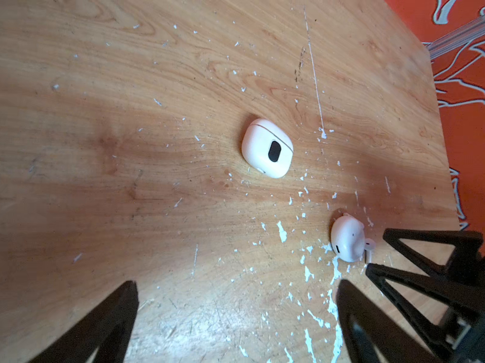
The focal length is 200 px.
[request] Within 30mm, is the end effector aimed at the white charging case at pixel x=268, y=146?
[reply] No
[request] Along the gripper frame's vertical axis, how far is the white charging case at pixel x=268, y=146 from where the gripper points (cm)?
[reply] Move the gripper 2.6cm up.
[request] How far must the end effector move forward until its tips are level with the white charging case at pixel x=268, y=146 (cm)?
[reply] That'd be 11.4cm.
